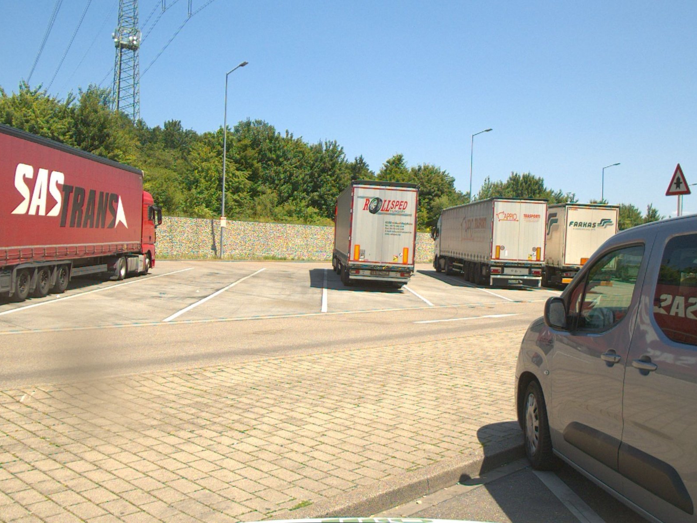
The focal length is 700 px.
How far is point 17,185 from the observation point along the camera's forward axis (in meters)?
16.7

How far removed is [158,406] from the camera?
630cm

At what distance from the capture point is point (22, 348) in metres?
10.7

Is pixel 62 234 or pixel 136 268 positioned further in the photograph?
pixel 136 268

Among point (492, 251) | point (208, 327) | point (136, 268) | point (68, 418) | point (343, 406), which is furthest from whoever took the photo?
point (492, 251)

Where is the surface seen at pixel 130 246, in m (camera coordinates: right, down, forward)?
(-8.24, -0.56, 26.54)

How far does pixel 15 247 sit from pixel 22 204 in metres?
1.05

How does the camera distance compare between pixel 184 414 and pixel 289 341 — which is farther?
pixel 289 341

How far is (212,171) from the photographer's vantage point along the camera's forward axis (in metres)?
50.6

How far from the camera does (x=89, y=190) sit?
21.7 m

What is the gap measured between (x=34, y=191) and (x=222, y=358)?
10.3m

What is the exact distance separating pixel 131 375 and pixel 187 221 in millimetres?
40233

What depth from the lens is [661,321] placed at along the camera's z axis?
145 inches

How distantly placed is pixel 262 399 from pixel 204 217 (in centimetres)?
4466

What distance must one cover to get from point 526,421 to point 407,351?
4.53 m

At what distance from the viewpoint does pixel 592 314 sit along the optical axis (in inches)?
180

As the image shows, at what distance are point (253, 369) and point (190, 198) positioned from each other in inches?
1702

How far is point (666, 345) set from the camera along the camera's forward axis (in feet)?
11.7

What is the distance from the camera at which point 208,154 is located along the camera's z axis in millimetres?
52056

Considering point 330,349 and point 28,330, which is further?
point 28,330

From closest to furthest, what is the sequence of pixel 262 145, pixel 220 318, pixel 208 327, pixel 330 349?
pixel 330 349 → pixel 208 327 → pixel 220 318 → pixel 262 145

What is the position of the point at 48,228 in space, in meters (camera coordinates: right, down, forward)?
(-8.01, -0.85, 18.65)

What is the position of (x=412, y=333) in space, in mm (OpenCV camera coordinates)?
(1231, 1326, 13563)
